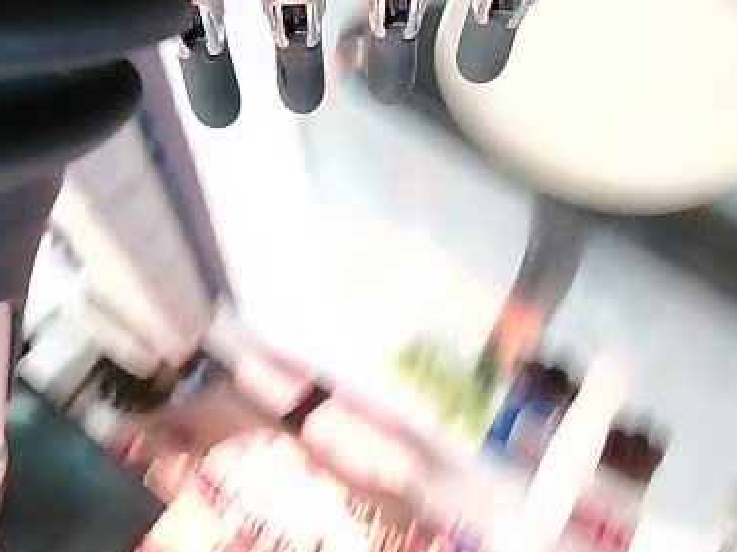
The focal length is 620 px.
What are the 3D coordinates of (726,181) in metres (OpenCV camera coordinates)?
(0.206, -0.055, 0.365)

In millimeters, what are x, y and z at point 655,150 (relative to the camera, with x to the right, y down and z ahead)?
(175, -77, 383)

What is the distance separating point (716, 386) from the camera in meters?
0.59

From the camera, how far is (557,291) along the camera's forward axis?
2.025 feet

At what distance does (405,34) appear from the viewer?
0.502 ft

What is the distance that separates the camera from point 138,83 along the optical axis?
0.226ft

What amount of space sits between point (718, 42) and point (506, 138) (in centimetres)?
14.3

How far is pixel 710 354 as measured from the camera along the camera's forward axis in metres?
0.56

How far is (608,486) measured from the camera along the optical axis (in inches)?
26.95

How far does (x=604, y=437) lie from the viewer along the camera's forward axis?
72.1 centimetres

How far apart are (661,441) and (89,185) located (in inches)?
60.63

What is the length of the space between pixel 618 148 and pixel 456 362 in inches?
21.62

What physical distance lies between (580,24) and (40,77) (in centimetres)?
35.5

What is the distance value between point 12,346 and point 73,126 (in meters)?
0.05

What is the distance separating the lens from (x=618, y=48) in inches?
13.70

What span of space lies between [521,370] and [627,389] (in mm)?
111

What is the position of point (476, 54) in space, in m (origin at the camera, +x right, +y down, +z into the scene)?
(0.029, -0.059, 0.162)

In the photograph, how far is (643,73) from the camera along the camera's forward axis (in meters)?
0.35
